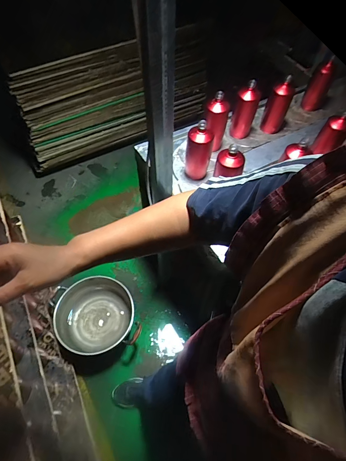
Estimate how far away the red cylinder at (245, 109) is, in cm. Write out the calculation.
Edge pixels: (253, 79), (238, 139)
Physical size ≈ 22.7 cm
Apparent size = √((253 - 238)² + (139 - 79)²) = 62 px
Focal length ≈ 290 px
Depth = focal length × physical size / apparent size = 290 × 22.7 / 62 = 106.2 cm
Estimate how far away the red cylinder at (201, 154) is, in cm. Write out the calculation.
Edge pixels: (203, 120), (195, 181)
Physical size ≈ 20.2 cm
Apparent size = √((203 - 195)² + (181 - 120)²) = 62 px
Depth = focal length × physical size / apparent size = 290 × 20.2 / 62 = 94.5 cm
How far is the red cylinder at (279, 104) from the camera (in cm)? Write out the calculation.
Edge pixels: (290, 74), (267, 134)
Physical size ≈ 24.1 cm
Apparent size = √((290 - 267)² + (134 - 74)²) = 64 px
Depth = focal length × physical size / apparent size = 290 × 24.1 / 64 = 109.2 cm
